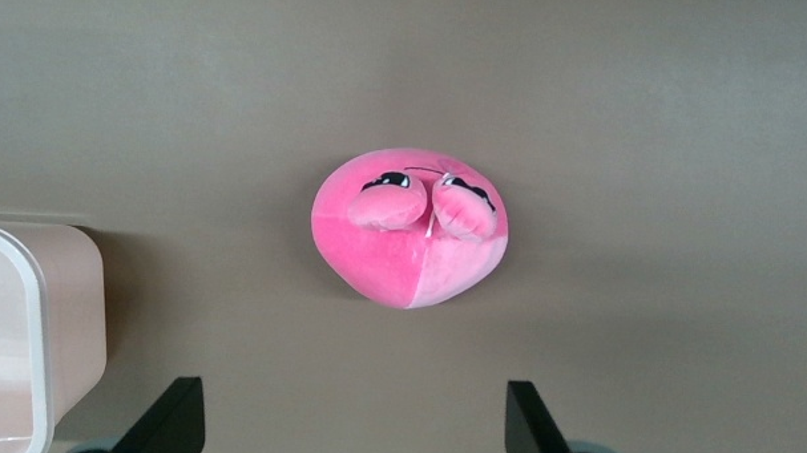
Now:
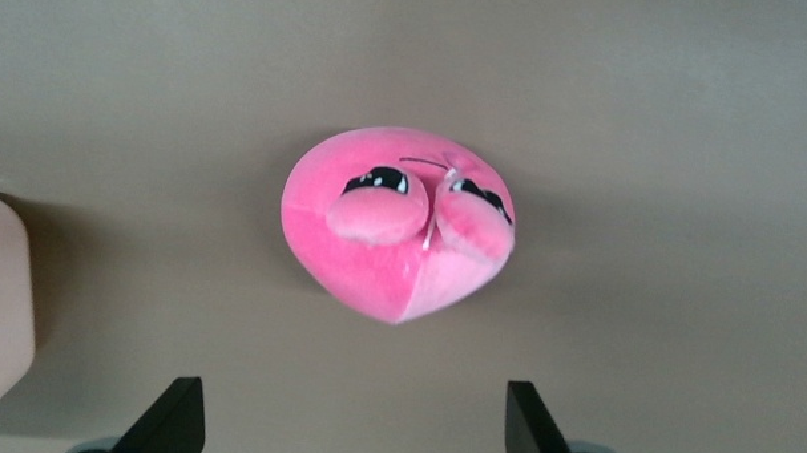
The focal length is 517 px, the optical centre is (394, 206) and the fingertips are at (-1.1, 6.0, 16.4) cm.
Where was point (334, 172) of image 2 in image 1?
[352, 182]
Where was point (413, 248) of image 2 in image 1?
[419, 237]
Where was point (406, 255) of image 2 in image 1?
[413, 243]
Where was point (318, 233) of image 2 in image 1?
[342, 233]
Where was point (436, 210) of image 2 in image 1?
[433, 201]
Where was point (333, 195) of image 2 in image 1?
[351, 199]
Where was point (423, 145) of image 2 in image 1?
[423, 157]
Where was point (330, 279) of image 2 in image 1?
[353, 273]
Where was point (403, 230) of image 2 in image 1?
[406, 214]
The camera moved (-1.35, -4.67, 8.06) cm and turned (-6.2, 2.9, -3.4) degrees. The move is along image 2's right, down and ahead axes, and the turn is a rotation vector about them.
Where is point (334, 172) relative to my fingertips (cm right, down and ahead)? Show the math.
Match in image 1: (352, 182)
Lens distortion: small
Corrected for the turn = (352, 182) rotated by (6.2, -2.9, 3.4) degrees = (328, 122)
Shift in y = 122 − 172 = -50 px
Pixels from centre = 122 − 206 = -84 px
Depth = (focal length × move down − pixels from centre × move ahead) / shift = (517 × (-4.67) − (-84) × 8.06) / (-50) = (-2414.39 − (-677.04)) / (-50) = -1737.35 / (-50) = 34.7 cm
Right of the camera = (x − centre x) × depth / focal length = (334 − 394) × 34.7 / 517 = -4.0 cm
Down from the camera = (y − centre y) × depth / focal length = (172 − 206) × 34.7 / 517 = -2.3 cm
Offset = (right, down, depth) − fingertips = (-4.0, -2.3, 34.7) − (-1.1, 6.0, 16.4) = (-2.9, -8.3, 18.3) cm
Between the fingers? no
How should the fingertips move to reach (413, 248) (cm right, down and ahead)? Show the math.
Match in image 1: (419, 237)
Lens distortion: small
Corrected for the turn = (419, 237) rotated by (6.2, -2.9, 3.4) degrees = (393, 182)
Shift in y = 182 − 248 = -66 px
Pixels from centre = 182 − 206 = -24 px
Depth = (focal length × move down − pixels from centre × move ahead) / shift = (517 × (-4.67) − (-24) × 8.06) / (-66) = (-2414.39 − (-193.44)) / (-66) = -2220.95 / (-66) = 33.7 cm
Right of the camera = (x − centre x) × depth / focal length = (413 − 394) × 33.7 / 517 = 1.2 cm
Down from the camera = (y − centre y) × depth / focal length = (248 − 206) × 33.7 / 517 = 2.7 cm
Offset = (right, down, depth) − fingertips = (1.2, 2.7, 33.7) − (-1.1, 6.0, 16.4) = (2.3, -3.3, 17.3) cm
Between the fingers? no
